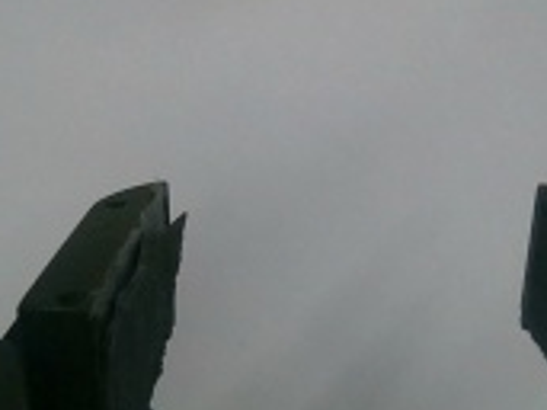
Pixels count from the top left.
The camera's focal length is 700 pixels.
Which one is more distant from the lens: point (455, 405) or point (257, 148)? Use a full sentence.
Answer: Looking at point (455, 405) and point (257, 148), the one further back is point (257, 148).
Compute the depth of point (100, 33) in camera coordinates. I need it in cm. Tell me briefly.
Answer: The picture puts point (100, 33) at a depth of 23.1 cm.
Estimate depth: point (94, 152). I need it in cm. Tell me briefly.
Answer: The z-distance from the camera to point (94, 152) is 20.3 cm.
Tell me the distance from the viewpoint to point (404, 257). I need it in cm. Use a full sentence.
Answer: Relative to the camera, point (404, 257) sits at a depth of 18.9 cm.
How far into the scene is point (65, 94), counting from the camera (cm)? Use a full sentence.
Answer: In this image, the depth of point (65, 94) is roughly 21.5 cm.
